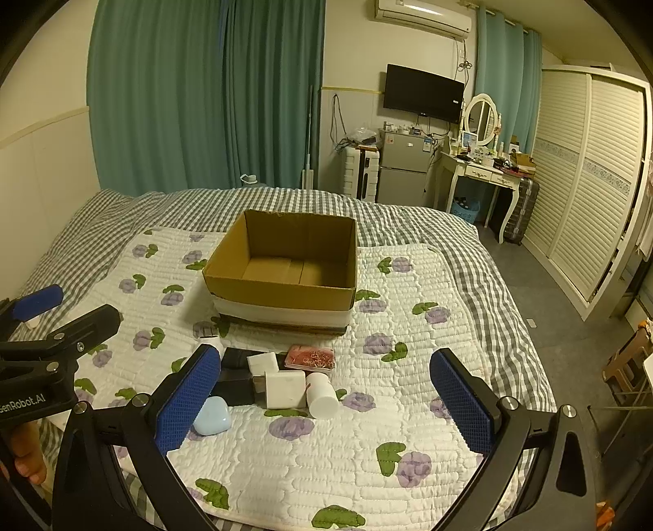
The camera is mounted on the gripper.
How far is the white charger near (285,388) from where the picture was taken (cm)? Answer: approx. 28.6 cm
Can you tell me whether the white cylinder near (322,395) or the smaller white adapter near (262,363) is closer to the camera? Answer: the white cylinder
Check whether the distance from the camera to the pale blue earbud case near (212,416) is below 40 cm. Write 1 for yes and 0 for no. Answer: 1
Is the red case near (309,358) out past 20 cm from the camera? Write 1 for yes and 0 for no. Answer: 1
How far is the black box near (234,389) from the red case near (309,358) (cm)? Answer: approx. 11.5 cm
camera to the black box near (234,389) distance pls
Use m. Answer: approx. 0.279 m
